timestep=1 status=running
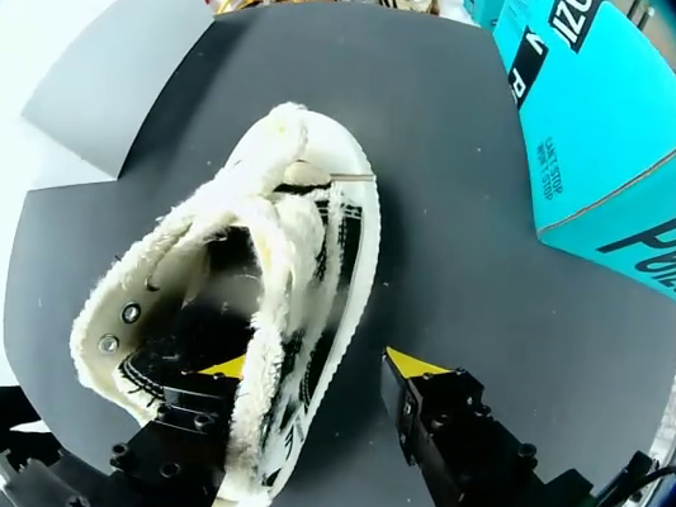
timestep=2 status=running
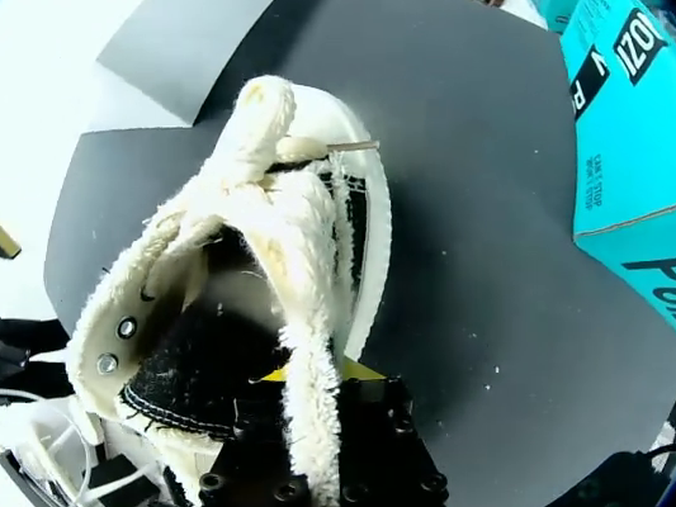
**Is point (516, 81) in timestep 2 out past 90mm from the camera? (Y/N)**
Y

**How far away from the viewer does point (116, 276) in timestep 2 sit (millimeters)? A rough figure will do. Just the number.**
76

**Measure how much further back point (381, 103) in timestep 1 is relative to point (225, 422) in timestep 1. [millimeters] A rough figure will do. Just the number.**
132

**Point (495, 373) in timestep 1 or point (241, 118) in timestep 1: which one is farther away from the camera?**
point (241, 118) in timestep 1

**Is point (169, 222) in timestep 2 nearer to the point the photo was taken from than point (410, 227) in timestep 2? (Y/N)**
Y

